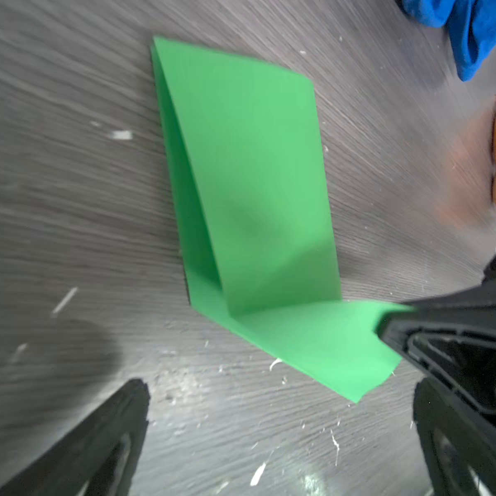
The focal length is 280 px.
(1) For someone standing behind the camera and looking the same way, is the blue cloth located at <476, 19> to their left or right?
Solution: right
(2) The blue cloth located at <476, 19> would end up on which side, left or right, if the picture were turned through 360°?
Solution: right
